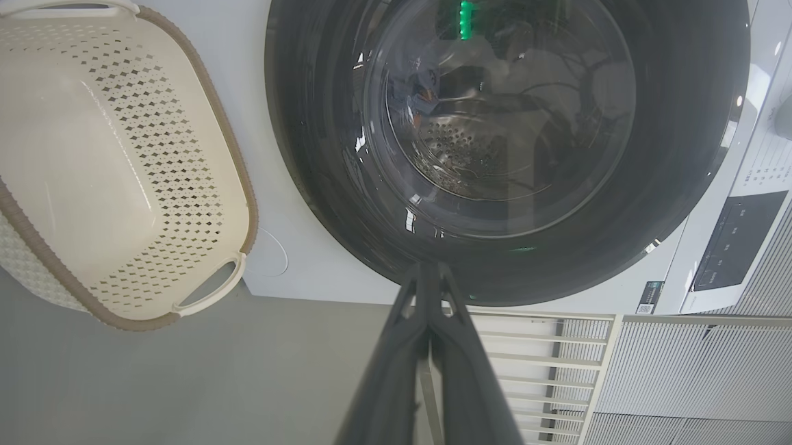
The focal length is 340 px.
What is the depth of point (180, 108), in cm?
38.3
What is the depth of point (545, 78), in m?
0.351
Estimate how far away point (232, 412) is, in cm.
55.6
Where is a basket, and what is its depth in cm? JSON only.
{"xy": [129, 218], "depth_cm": 41.0}
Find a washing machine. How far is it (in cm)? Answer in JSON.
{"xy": [518, 125], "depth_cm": 37.7}
